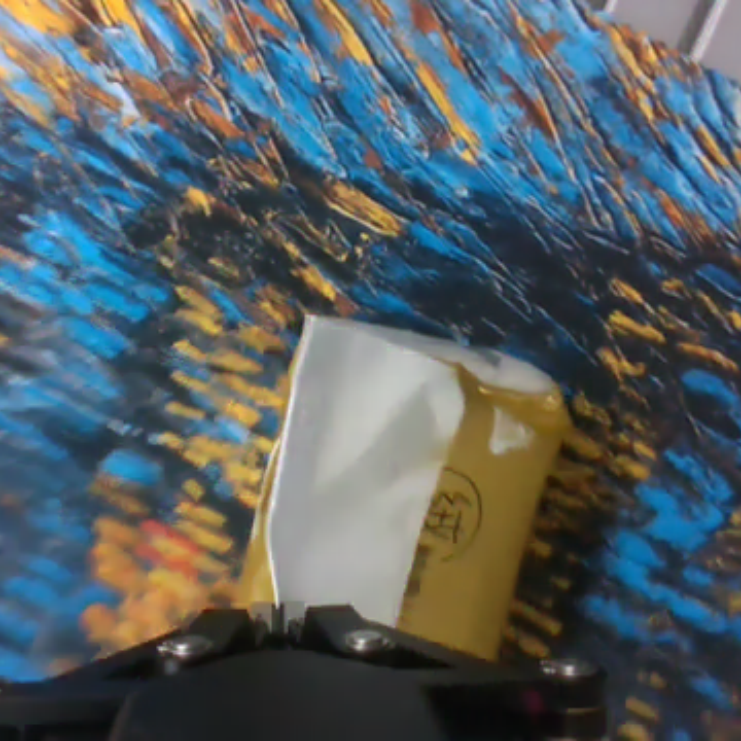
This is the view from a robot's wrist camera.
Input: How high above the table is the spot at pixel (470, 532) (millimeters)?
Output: 60 mm
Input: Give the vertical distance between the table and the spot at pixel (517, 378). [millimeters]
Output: 49 mm
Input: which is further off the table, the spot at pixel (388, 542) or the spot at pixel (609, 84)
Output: the spot at pixel (388, 542)
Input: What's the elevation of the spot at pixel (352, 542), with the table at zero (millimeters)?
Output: 73 mm
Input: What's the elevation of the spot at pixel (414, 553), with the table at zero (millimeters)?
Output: 67 mm
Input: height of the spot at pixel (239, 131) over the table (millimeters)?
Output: 0 mm
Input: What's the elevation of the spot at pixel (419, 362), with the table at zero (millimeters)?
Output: 68 mm
